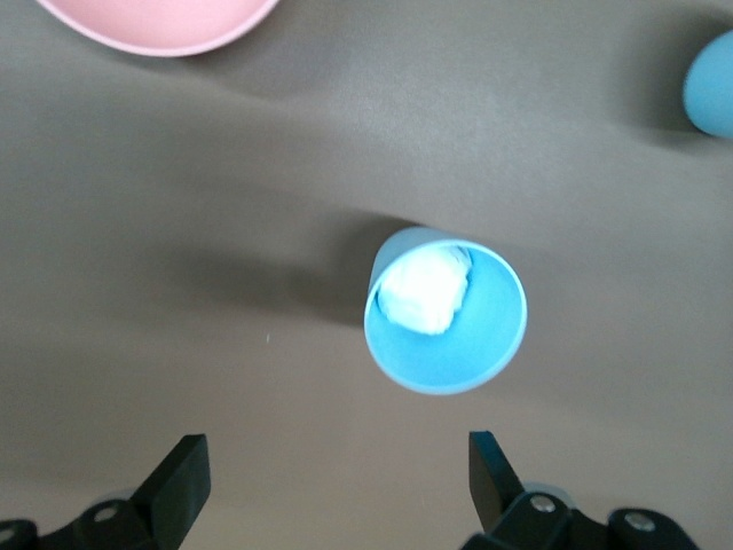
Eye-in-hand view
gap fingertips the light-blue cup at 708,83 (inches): 10.2
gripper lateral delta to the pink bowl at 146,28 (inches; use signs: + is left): 3.8
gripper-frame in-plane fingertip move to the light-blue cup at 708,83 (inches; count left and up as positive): -7.5, 6.0
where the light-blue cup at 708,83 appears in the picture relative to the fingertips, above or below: above
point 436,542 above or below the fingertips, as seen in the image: below
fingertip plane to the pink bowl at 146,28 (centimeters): 7.2
